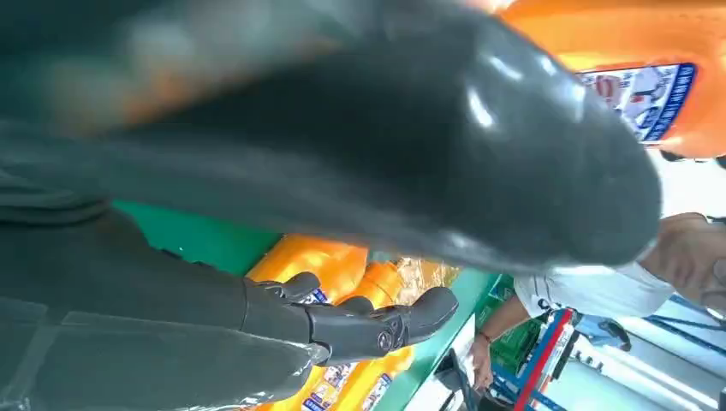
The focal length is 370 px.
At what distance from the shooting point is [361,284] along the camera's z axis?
1.322 ft

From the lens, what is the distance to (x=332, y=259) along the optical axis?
308mm

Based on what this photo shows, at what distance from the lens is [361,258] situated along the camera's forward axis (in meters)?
0.331

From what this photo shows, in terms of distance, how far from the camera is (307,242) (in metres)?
0.306

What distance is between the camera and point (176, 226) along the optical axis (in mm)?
255

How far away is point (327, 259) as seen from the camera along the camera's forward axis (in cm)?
30.6
